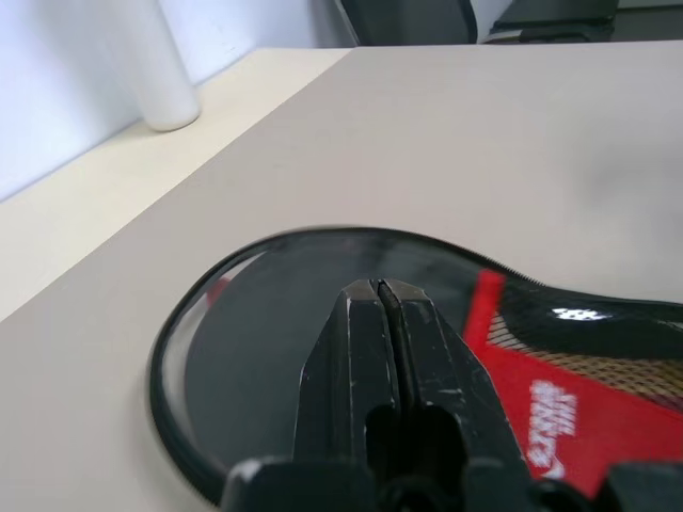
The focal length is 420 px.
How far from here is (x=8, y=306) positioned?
1.095 ft

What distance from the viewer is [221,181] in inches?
15.77

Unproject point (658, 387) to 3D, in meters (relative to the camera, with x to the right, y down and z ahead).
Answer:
(0.122, 0.050, 0.158)

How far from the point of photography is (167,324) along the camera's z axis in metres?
0.227

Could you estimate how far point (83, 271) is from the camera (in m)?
0.338

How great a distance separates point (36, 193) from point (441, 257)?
48.8 centimetres

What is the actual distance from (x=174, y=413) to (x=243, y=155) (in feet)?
1.013

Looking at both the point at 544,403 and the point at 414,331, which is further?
the point at 544,403

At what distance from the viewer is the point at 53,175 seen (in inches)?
19.94

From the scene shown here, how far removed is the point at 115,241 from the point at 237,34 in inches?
20.95

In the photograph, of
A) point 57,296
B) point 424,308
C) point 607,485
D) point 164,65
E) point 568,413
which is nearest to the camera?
point 607,485

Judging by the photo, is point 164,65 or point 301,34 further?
point 301,34

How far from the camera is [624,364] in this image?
0.163 m

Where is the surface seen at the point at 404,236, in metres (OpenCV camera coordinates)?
(0.037, -0.013, 0.248)

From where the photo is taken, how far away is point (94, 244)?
0.374 metres

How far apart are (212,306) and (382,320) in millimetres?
175

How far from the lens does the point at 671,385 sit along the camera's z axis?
0.158 meters

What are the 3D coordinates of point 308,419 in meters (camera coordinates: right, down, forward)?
(-0.005, 0.023, 0.060)

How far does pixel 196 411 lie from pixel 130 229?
241 millimetres

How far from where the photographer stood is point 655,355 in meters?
0.161

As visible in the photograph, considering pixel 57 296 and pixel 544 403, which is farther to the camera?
pixel 57 296

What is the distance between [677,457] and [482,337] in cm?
7.4

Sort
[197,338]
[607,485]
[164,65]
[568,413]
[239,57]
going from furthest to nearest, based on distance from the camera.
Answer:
1. [239,57]
2. [164,65]
3. [197,338]
4. [568,413]
5. [607,485]
